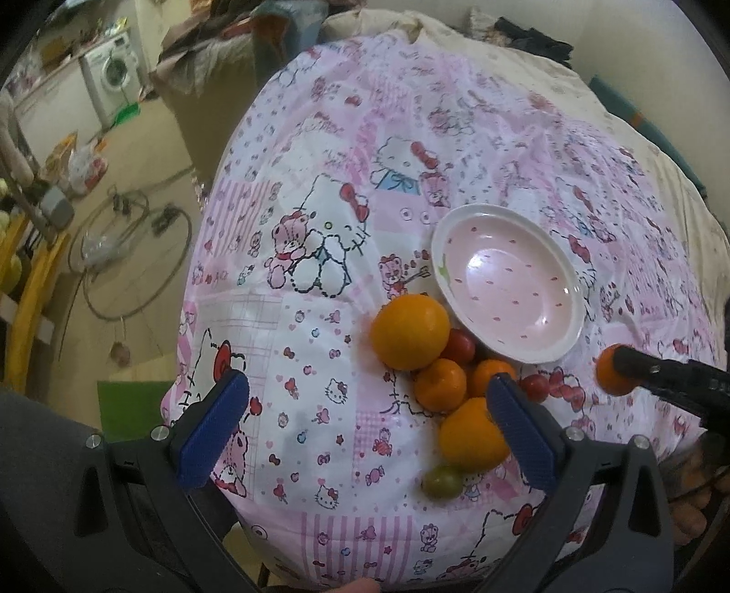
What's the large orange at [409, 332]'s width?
6.3 centimeters

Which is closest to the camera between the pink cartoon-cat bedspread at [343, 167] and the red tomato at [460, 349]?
The red tomato

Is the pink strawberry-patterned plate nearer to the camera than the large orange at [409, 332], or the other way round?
The large orange

